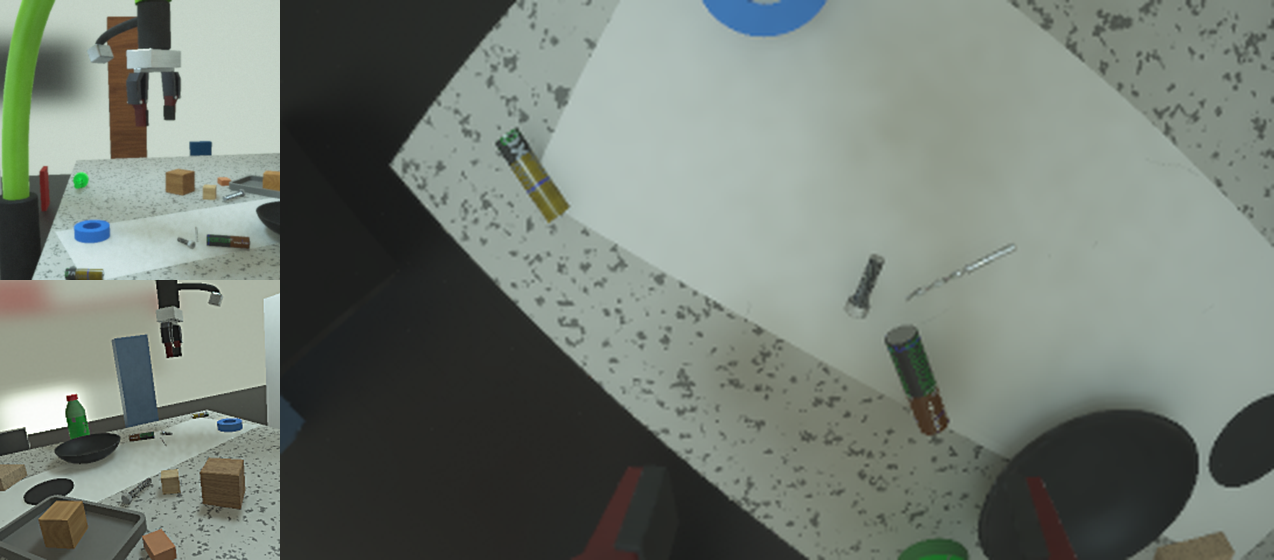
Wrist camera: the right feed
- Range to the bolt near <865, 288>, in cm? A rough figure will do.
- 31 cm.
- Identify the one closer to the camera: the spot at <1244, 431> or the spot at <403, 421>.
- The spot at <1244, 431>.
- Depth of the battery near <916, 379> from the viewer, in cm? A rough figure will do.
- 32 cm.
